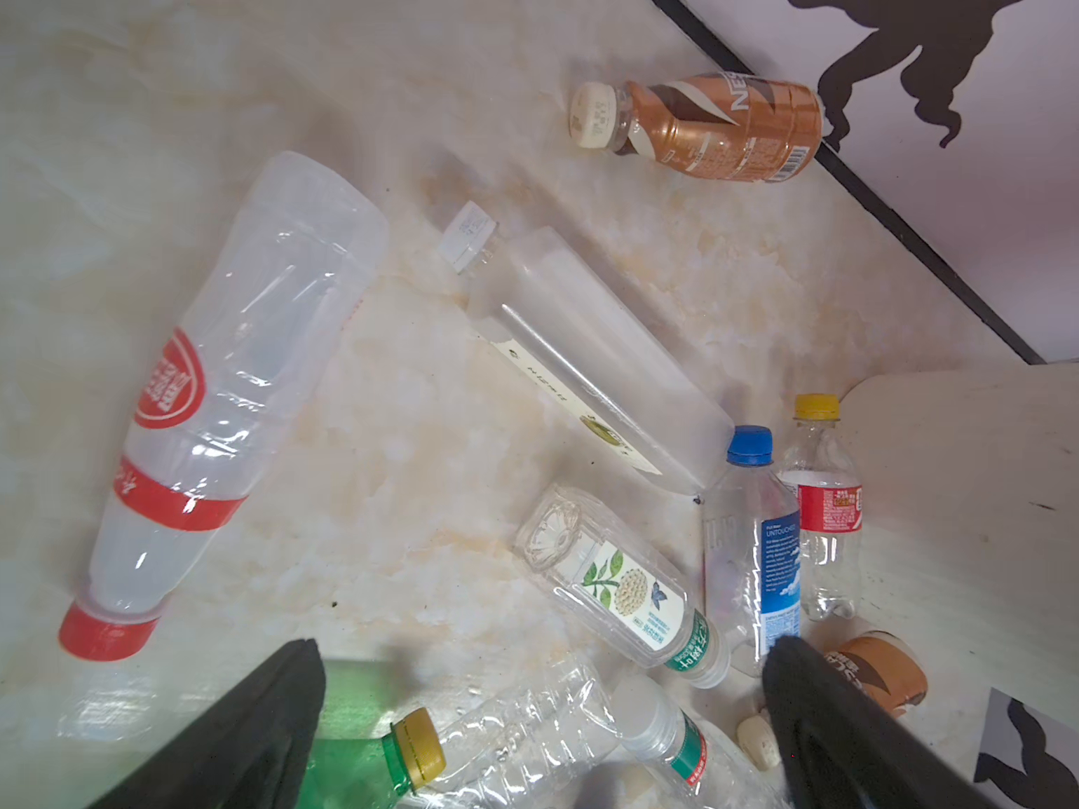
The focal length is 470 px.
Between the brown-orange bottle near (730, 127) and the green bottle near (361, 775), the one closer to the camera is the green bottle.
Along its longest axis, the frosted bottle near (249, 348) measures 20 cm.
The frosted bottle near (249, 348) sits 18 cm from the camera.
